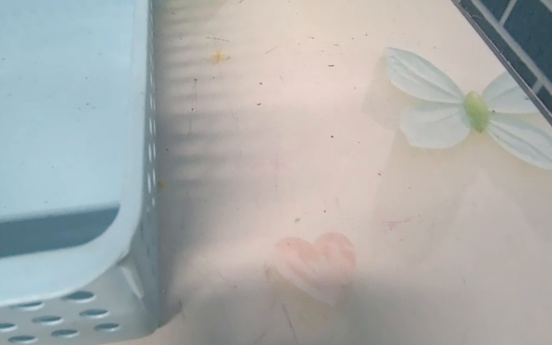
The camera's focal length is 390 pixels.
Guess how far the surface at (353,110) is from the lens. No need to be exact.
It's 10 in away.
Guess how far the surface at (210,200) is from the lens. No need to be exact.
It's 8 in away.
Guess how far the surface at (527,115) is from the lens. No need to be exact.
It's 10 in away.
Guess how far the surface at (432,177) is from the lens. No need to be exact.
It's 9 in away.
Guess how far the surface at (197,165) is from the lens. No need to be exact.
It's 8 in away.
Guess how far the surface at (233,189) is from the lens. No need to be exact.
It's 8 in away.
